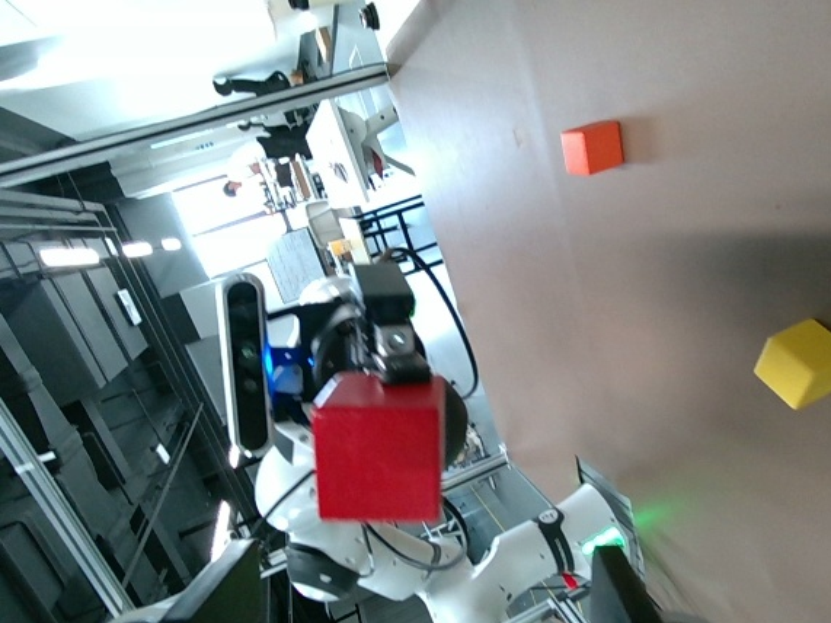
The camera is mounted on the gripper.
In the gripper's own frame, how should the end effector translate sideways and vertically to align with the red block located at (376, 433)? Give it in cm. left by 2.2 cm, up by 2.6 cm
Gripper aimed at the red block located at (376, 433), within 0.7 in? nope
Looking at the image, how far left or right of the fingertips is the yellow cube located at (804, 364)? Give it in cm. right by 28.5 cm
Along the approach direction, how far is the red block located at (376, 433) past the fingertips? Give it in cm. roughly 4.0 cm
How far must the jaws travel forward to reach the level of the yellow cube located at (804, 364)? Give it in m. roughly 0.291 m
